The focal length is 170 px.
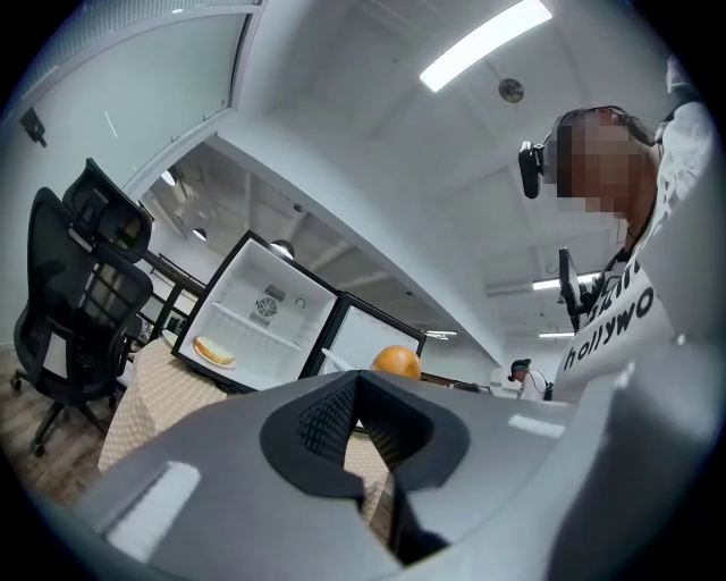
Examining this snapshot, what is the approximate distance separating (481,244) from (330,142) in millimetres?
3138

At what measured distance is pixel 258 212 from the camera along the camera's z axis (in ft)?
11.760

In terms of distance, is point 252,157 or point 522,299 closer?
point 252,157

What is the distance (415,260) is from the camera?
2277 millimetres

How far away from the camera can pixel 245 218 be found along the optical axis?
3.792 m

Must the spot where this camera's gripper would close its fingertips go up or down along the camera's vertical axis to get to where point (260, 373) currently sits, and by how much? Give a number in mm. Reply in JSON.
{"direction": "down", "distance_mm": 295}

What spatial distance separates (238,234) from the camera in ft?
14.093

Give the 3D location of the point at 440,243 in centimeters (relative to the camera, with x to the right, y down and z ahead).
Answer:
(133.6, -78.9, 273.4)

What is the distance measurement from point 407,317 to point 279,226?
15.030 feet

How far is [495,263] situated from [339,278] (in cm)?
394.4

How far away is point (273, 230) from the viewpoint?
4037 mm

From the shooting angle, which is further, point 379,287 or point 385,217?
point 379,287

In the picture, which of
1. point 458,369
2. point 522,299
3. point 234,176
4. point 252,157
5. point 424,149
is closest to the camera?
point 252,157

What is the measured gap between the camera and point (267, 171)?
134.4 centimetres

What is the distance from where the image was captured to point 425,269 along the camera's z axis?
2382mm

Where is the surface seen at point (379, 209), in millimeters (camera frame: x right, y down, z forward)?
(210, -1011, 2037)

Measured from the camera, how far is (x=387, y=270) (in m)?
2.180

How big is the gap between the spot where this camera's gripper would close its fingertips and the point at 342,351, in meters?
0.504

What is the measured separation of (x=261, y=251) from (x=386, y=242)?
1656mm

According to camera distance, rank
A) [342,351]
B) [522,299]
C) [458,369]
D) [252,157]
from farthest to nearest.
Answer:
[458,369] > [522,299] > [252,157] > [342,351]

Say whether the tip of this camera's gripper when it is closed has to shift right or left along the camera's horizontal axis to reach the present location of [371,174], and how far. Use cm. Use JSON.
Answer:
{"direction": "right", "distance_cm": 11.1}

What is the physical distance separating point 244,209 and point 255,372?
447.8cm

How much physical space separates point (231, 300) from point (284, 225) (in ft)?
12.270

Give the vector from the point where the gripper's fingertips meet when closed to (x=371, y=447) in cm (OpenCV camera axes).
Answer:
(2.2, 48.4, 34.6)

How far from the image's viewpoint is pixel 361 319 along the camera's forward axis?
0.635m

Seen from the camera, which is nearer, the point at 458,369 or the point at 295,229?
the point at 295,229

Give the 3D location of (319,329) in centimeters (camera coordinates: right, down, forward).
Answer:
(-16.2, 15.1, 61.6)
